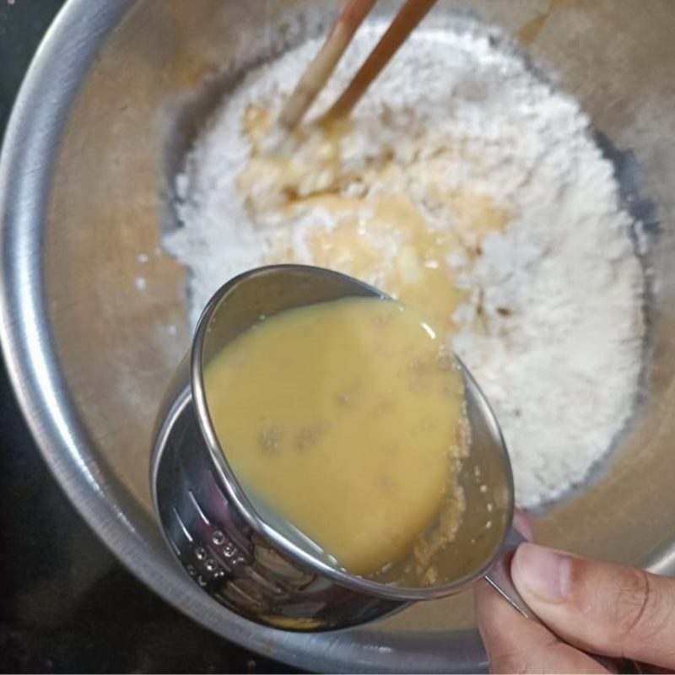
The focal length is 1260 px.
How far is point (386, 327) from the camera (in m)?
0.306
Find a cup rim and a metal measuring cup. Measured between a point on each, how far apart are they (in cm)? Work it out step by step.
Cup rim: at (248, 504), depth ≈ 26.3 cm
Metal measuring cup: at (267, 541), depth ≈ 26.6 cm
Difference in the image plane ≈ 0.9 cm
Depth difference = 26.6 - 26.3 = 0.3 cm
Total distance = √(difference in the image plane² + depth difference²) = √(0.9² + 0.3²) = 0.9 cm
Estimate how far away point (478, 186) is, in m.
0.385
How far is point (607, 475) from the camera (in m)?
0.362
